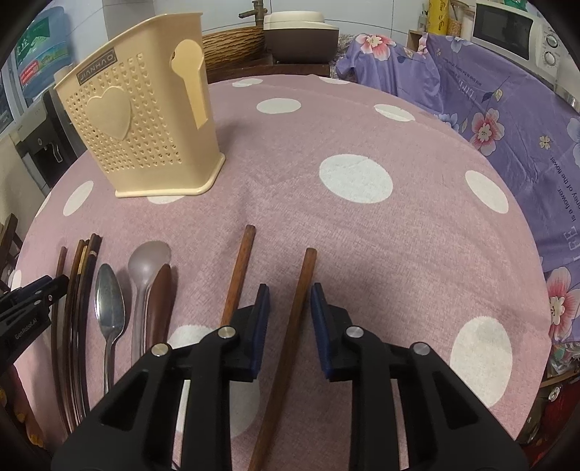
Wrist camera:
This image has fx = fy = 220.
The spot at pixel (234, 403) is it farther from camera than the beige perforated utensil holder at (144, 126)? True or false? False
Where along the depth axis is the spot at pixel (317, 313), counting from the camera? About 93 mm
As seen in the photo, which lies farther from the camera: the spot at pixel (278, 358) or the spot at pixel (176, 293)? The spot at pixel (176, 293)
